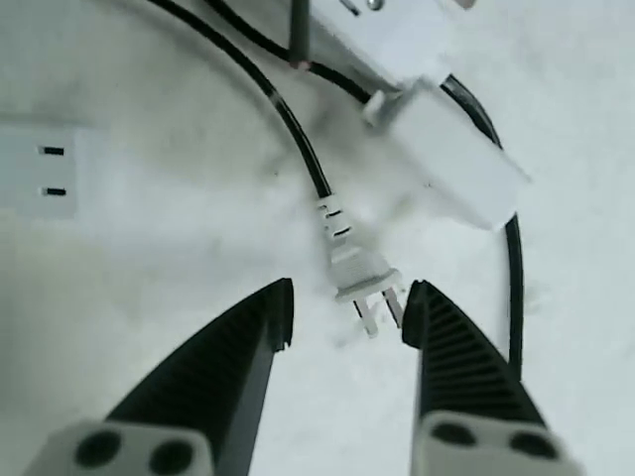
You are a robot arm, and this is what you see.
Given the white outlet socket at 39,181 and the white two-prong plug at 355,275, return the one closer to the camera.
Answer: white outlet socket
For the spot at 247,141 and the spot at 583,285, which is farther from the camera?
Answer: spot at 583,285
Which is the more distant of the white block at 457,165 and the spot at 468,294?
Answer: spot at 468,294
